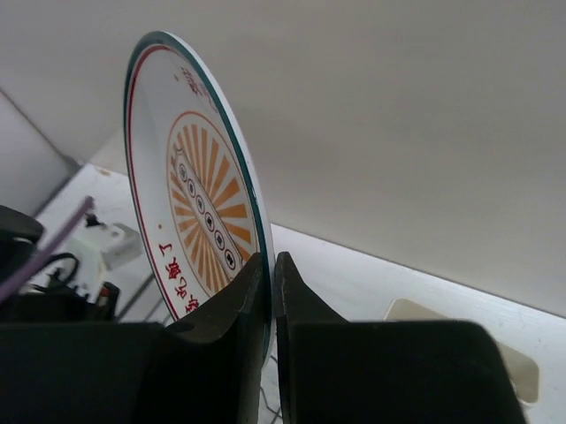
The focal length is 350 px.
Assess if the surface at (36, 35) is at a larger distance from the camera than the surface at (314, 134). (yes/no) Answer: yes
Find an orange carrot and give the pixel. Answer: The camera can't see the orange carrot from here.
What's the length of the vector from the surface at (473, 25) to the surface at (516, 17)? Answer in mm. Answer: About 23 mm apart.
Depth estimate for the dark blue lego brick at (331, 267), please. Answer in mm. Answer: The camera can't see the dark blue lego brick from here.
What's the camera's distance to the raised sunburst plate at (190, 221)? Answer in mm. Answer: The depth is 230 mm.
